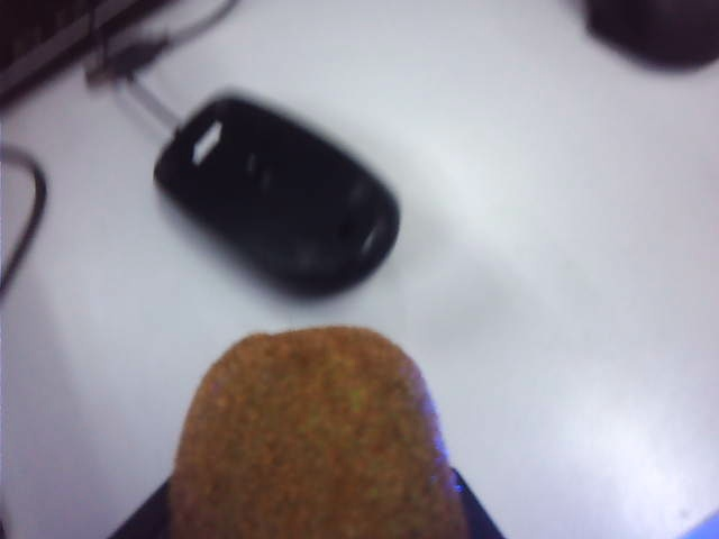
90 mm wide hole, the mouse at (265, 182) pass or not
(Y/N)
Y
Let me know the depth of the mouse at (265, 182). Reply in plain English.
The depth of the mouse at (265, 182) is 178 mm.
